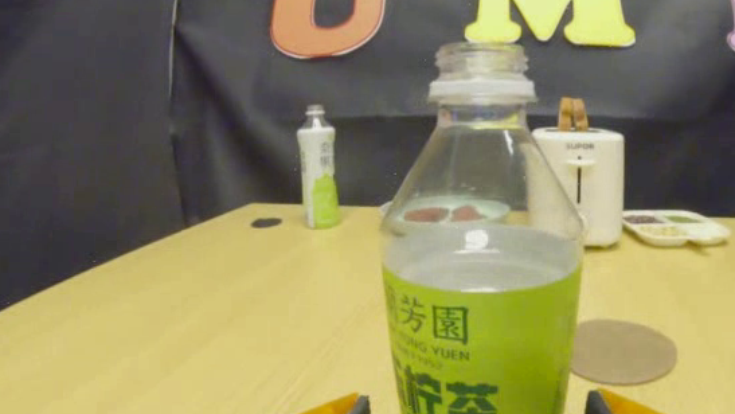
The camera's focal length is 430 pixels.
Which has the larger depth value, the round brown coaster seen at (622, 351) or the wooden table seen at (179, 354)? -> The wooden table.
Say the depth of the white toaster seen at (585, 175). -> About 47.9 cm.
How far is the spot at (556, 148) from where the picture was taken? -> About 48.7 cm.
